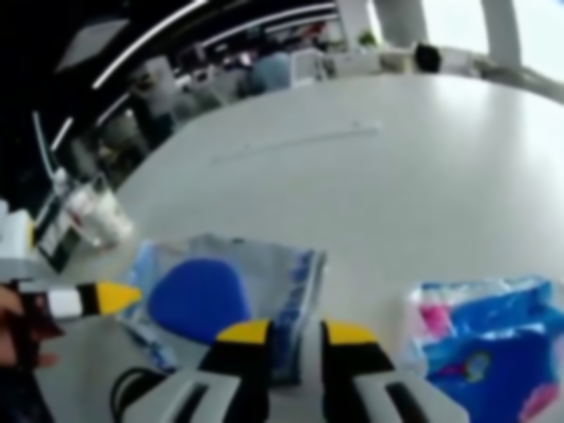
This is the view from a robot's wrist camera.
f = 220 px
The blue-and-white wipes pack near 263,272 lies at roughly 17 cm from the camera.
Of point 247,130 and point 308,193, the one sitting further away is point 247,130.
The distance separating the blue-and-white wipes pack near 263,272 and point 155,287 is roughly 12 cm.
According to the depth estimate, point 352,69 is 235 cm from the camera.
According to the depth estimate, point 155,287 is 18 cm from the camera.
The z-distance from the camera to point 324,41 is 371 cm.
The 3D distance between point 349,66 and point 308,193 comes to 295 cm.
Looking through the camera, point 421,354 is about 6 cm away.
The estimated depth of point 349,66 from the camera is 233 cm.
